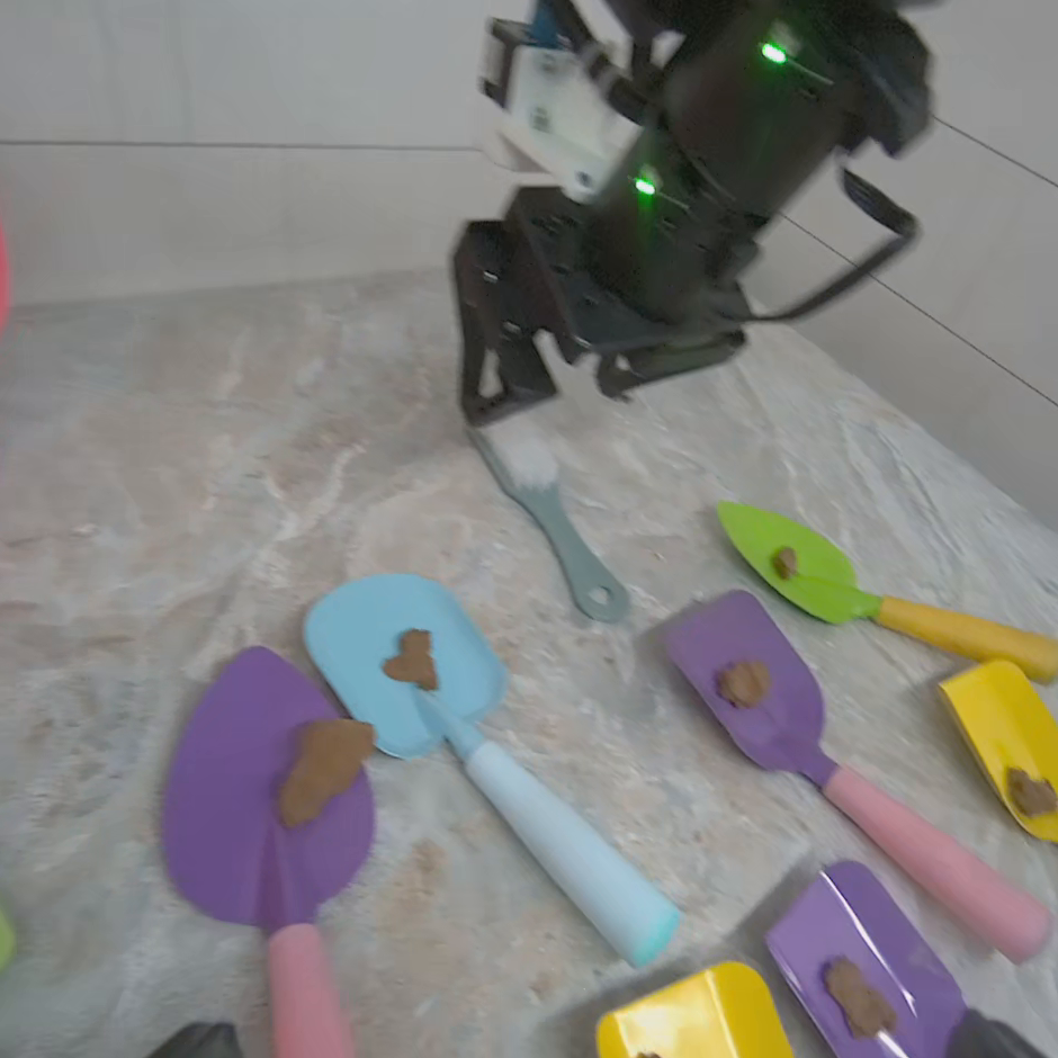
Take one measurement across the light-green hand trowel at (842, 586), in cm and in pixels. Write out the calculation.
True span ≈ 19.2 cm
Edges: (727, 534), (1050, 680)
Apparent span = √((1050 - 727)² + (680 - 534)²) = 354 px
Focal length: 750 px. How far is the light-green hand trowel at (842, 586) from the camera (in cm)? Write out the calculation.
Distance from the camera = focal length · true span / apparent span = 750 · 19.2 / 354 = 40.7 cm
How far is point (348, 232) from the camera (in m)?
0.557
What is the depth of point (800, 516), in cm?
49.5
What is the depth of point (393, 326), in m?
0.504
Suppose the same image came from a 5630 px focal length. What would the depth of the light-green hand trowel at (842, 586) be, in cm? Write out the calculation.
Distance from the camera = focal length · true span / apparent span = 5630 · 19.2 / 354 = 305.4 cm
